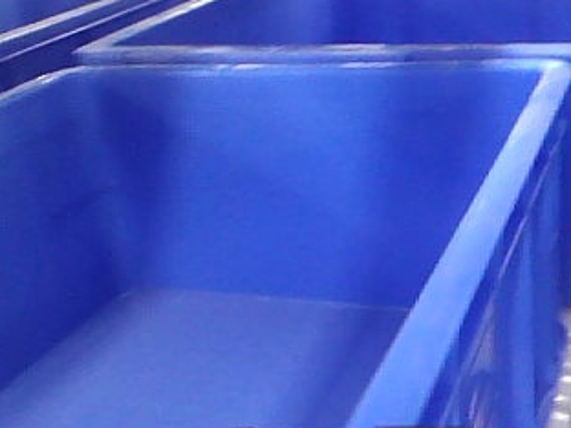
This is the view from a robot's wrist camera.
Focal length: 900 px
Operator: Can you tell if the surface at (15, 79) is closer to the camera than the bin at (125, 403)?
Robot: No.
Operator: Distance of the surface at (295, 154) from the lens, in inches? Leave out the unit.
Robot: 22.0
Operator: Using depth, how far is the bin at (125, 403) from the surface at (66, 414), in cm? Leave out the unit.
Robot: 3.2
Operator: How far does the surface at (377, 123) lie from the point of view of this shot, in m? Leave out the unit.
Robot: 0.532
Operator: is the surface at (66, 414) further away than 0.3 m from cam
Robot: Yes.
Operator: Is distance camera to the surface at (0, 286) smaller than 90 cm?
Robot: Yes.
